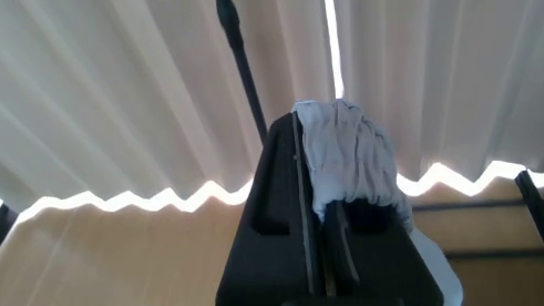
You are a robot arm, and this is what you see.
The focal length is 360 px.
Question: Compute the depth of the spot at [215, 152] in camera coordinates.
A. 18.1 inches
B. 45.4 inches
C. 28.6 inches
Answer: B

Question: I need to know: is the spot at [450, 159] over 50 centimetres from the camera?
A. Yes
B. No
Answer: A

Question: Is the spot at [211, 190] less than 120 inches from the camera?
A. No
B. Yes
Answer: B

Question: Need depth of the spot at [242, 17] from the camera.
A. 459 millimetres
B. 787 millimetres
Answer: B

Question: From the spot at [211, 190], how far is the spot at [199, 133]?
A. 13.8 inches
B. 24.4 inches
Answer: A

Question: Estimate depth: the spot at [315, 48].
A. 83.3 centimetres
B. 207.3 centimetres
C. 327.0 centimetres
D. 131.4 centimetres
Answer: A

